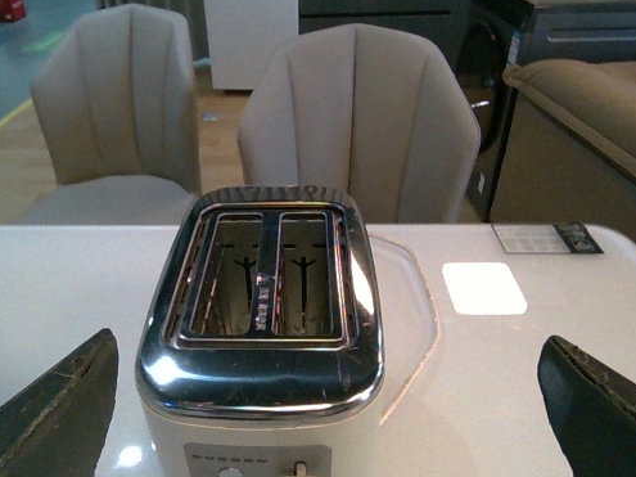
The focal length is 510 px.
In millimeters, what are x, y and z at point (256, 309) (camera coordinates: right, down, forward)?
(-40, 46, 333)

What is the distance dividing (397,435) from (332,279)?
201 mm

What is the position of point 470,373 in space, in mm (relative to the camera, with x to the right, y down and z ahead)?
(158, 140, 540)

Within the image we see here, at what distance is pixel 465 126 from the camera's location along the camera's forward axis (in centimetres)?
104.1

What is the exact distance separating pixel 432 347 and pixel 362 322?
0.265 meters

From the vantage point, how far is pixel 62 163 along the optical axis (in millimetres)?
1434

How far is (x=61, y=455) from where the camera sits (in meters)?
0.076

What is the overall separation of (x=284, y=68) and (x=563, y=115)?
2.890 ft

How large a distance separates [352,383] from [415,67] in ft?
2.971

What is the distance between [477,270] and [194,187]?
0.973 m

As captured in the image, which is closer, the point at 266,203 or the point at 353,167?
the point at 266,203

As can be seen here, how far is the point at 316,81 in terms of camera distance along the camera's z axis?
3.492ft

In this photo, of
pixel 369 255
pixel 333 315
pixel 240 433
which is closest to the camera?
pixel 240 433

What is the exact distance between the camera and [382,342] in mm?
313

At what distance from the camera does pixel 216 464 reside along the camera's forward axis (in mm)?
288

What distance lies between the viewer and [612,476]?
84 mm

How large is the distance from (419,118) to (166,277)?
0.838 metres

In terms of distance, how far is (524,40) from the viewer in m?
1.770

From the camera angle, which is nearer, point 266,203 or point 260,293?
point 260,293

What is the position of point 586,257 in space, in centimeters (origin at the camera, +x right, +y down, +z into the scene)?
(36.5, 2.6, 71.7)

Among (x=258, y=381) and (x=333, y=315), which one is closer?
(x=258, y=381)

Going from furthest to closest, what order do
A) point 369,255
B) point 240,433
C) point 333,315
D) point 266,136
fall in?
point 266,136 → point 369,255 → point 333,315 → point 240,433

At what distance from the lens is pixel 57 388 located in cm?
7.8
